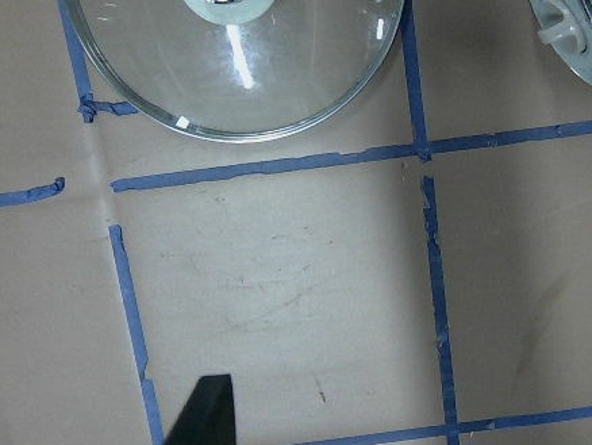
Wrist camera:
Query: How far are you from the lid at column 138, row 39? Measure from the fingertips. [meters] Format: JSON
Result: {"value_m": 0.365}
